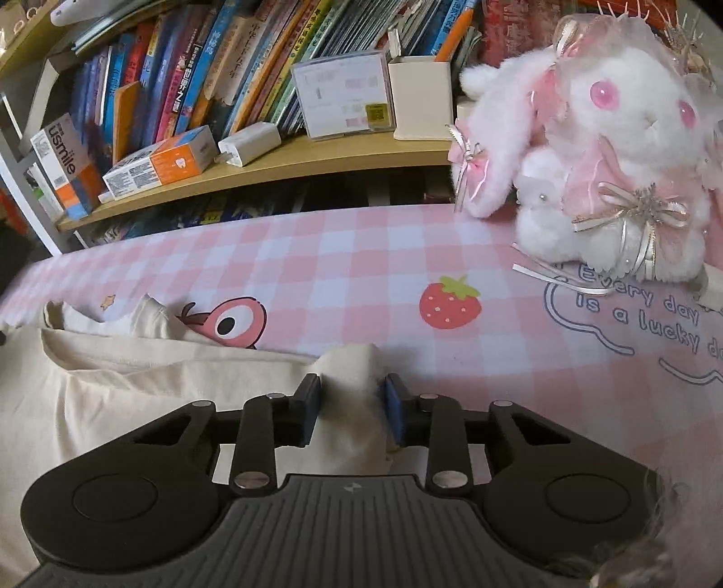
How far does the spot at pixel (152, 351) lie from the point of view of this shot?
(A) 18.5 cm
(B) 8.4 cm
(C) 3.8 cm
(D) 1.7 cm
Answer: A
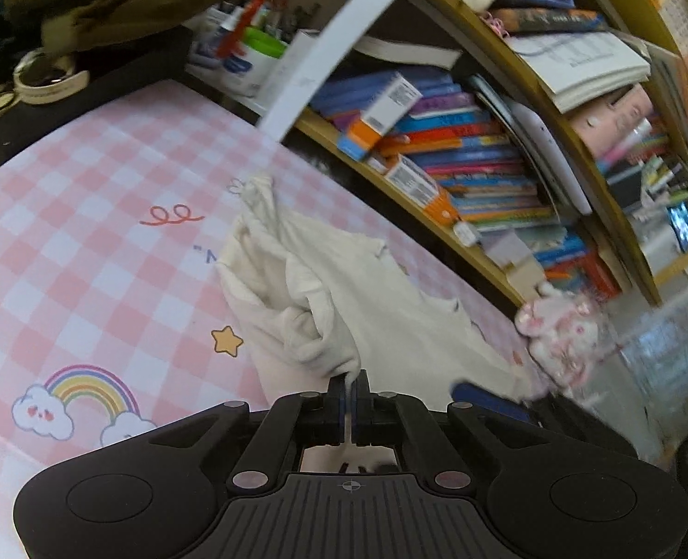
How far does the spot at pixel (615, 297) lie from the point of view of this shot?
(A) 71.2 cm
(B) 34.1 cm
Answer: A
